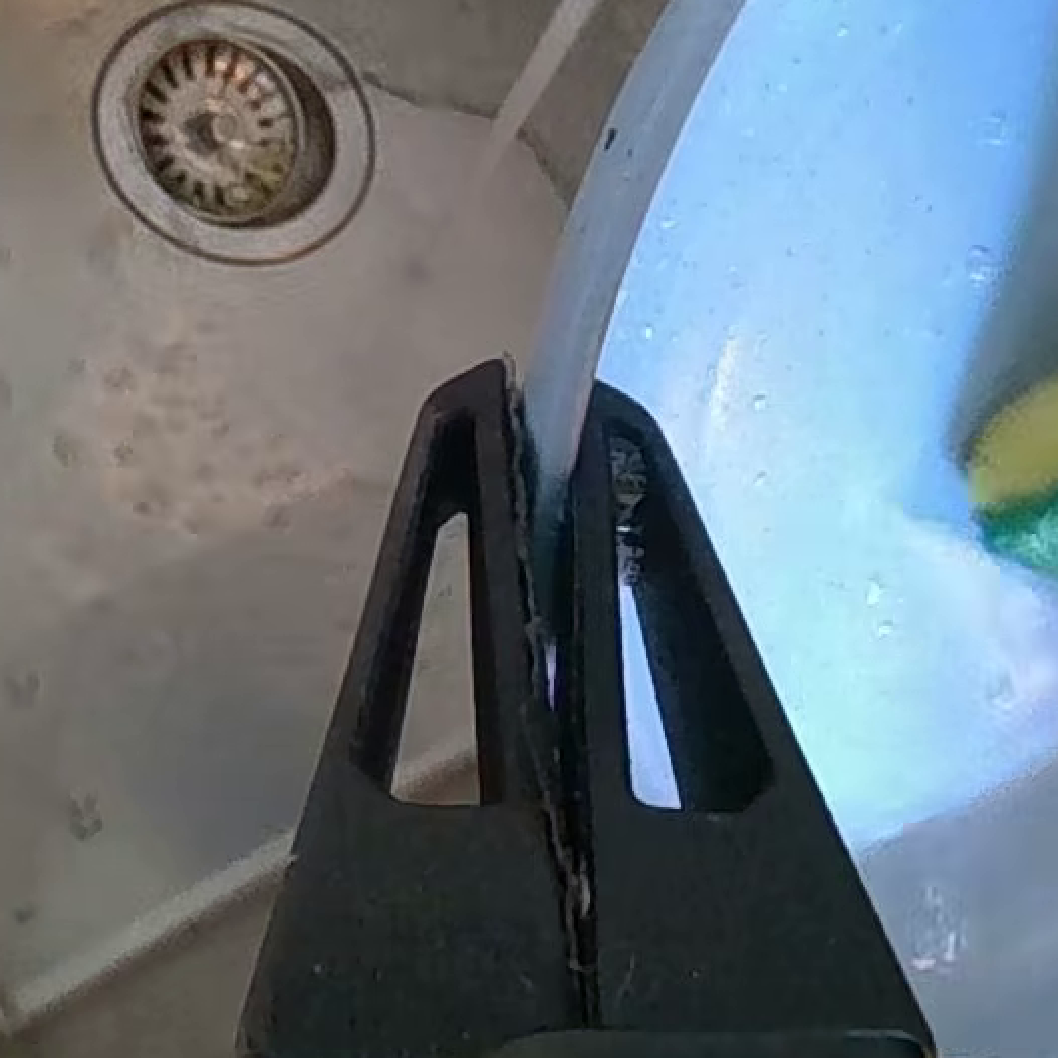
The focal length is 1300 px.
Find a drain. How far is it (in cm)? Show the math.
Pixel: (233, 119)
Opposite edges: (95, 131), (370, 131)
Span in pixels = 370 - 95 = 275 px
Physical span ≈ 11.3 cm
Distance from the camera = focal length · physical span / span in pixels = 1300 · 11.3 / 275 = 53.4 cm
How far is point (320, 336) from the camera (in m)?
0.53
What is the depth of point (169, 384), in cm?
50.0
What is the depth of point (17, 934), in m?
0.45
